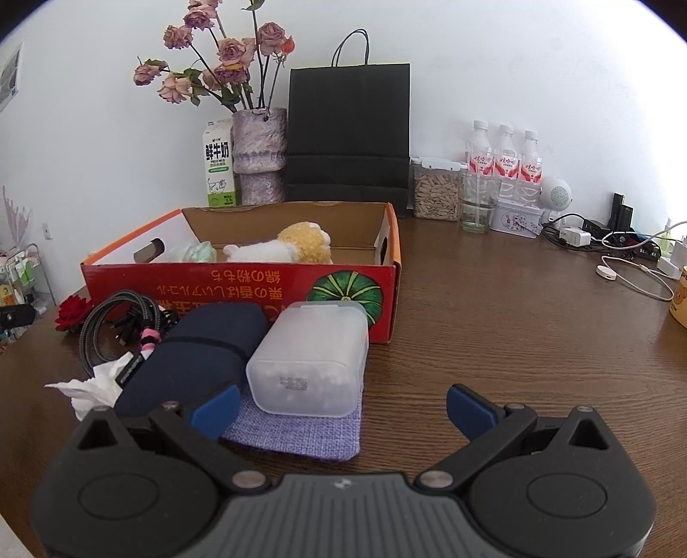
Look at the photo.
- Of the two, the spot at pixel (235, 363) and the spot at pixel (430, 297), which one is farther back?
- The spot at pixel (430, 297) is further.
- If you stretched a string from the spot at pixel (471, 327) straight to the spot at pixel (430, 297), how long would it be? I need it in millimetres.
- 65 mm or so.
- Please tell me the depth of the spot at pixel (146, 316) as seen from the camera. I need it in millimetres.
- 233 mm or so.
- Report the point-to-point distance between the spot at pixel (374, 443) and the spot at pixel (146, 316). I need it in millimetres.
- 206 mm or so.
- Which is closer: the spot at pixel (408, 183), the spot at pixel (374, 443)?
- Closer: the spot at pixel (374, 443)
